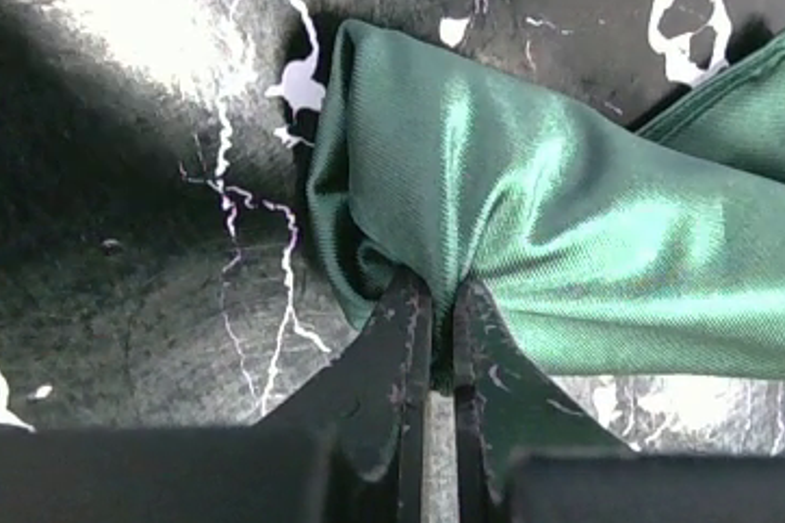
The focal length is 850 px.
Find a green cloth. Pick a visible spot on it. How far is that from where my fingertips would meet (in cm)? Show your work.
Where the fingertips would meet: pixel (449, 295), depth ≈ 14.9 cm
Green cloth: pixel (714, 241), depth ≈ 17.4 cm
Forward = object depth - fingertip depth = 17.4 - 14.9 = 2.5 cm
Right of the fingertips ≈ 5.4 cm
Down from the fingertips ≈ -0.8 cm
Straight-line distance = sqrt(forward^2 + right^2 + down^2) = sqrt(2.5^2 + 5.4^2 + (-0.8)^2) = 6.0 cm
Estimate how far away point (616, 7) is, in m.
0.177
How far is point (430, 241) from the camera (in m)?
0.134
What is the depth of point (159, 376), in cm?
14.4
